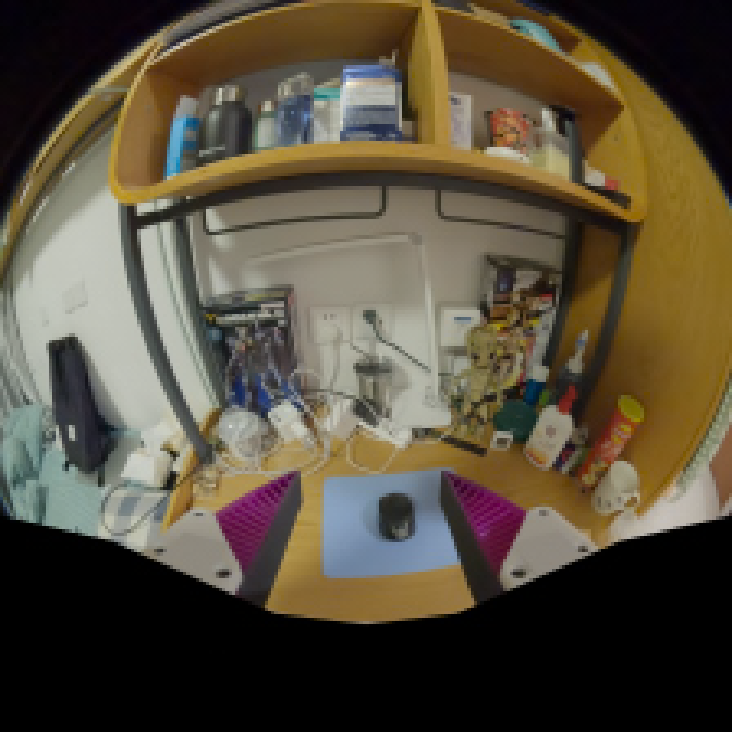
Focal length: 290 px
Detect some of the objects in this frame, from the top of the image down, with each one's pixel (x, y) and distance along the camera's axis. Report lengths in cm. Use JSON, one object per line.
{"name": "gold robot figurine", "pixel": [478, 380], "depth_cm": 59.6}
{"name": "white power strip", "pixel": [387, 429], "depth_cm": 59.1}
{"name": "black computer mouse", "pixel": [397, 514], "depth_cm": 40.9}
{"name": "blue mouse pad", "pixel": [354, 547], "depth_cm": 40.9}

